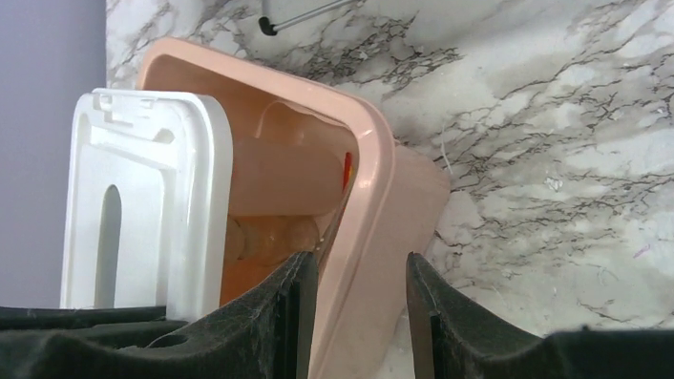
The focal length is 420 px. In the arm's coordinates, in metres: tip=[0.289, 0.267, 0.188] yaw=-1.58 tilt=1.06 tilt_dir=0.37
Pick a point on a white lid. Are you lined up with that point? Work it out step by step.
White lid: pixel (151, 136)
Spot straight below the gripper: (505, 250)
Offset right in the image ≈ -0.129 m
Offset up in the image ≈ 0.064 m
Image right, in the arm's axes = (cos(yaw), sin(yaw)) = (cos(-1.58), sin(-1.58)) = (-0.009, -1.000)
Image up, in the arm's axes = (-sin(yaw), cos(yaw)) = (1.000, -0.009)
Move = offset right × image right + offset up × image up = -0.129 × (-0.009, -1.000) + 0.064 × (1.000, -0.009) = (0.065, 0.128) m
Goal = tip + move = (0.289, 0.267) + (0.065, 0.128) = (0.354, 0.395) m
Distance to move = √(0.065² + 0.128²) = 0.144 m
Lined up (within 0.02 m)? 0.144 ≥ 0.02, so no
